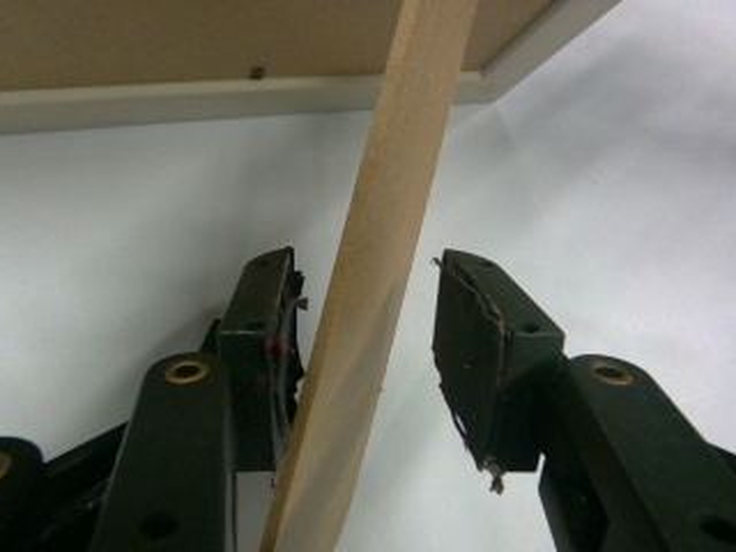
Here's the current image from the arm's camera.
### Estimate depth: point (141, 79). (Unit: centimetres) No need to be exact.
It's roughly 17 cm from the lens.

### Work out how far point (362, 525) is from the camera's viewpoint. (Unit: centimetres) No need to be exact.
About 14 cm from the camera.

### Farther one, point (491, 454) or point (652, 198)?
Point (652, 198), it's more distant.

### Q: distance between point (652, 198) and point (362, 525) in centimetres? No need to be exact.
Roughly 20 cm in a straight line.

### How far does point (730, 428) lie from the point of view of this shot in centimetres? No need to be exact.
Looks like 18 cm.

